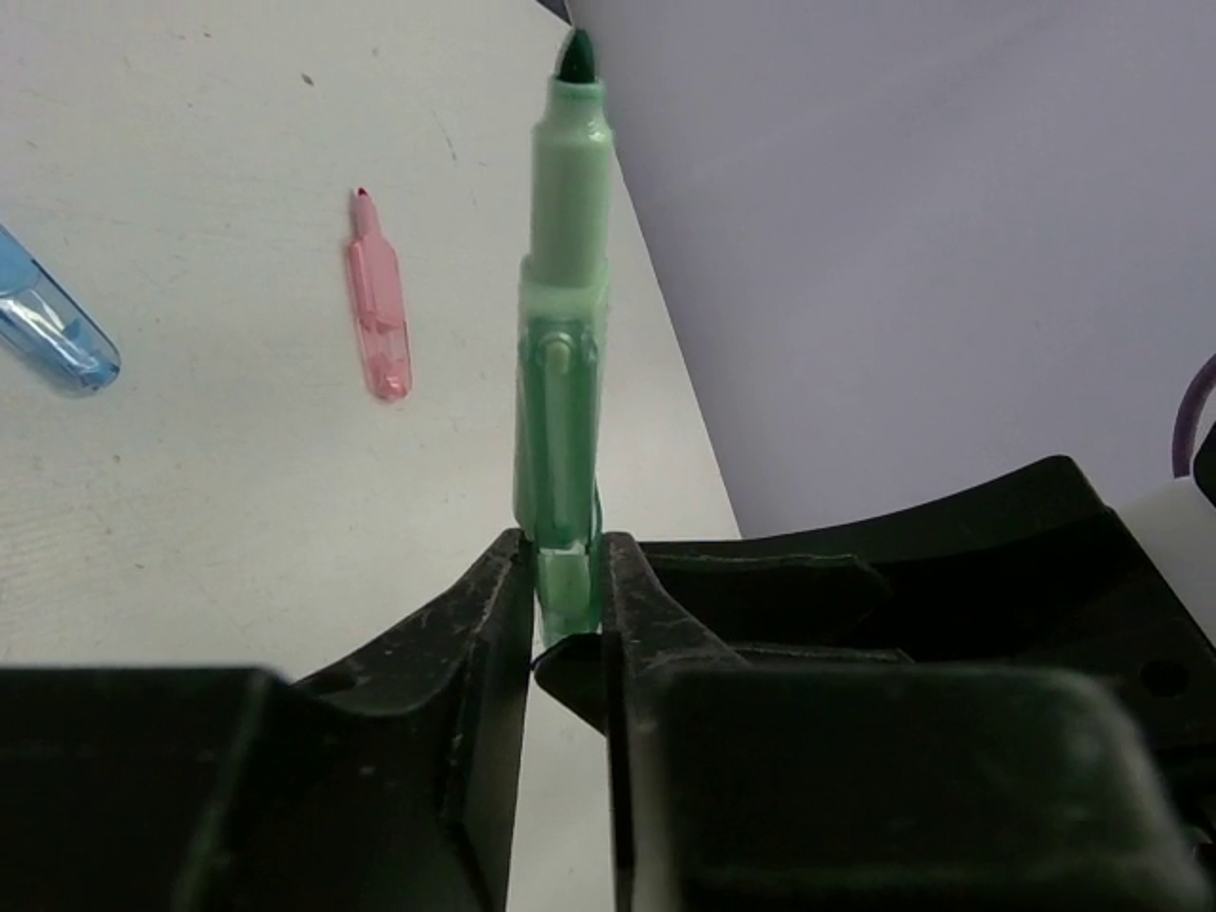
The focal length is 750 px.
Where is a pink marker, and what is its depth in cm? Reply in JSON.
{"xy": [373, 257], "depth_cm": 38.0}
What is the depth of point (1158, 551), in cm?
15.7
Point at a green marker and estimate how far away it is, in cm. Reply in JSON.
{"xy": [563, 274], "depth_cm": 10.4}
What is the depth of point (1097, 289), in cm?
61.6
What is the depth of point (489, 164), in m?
0.520
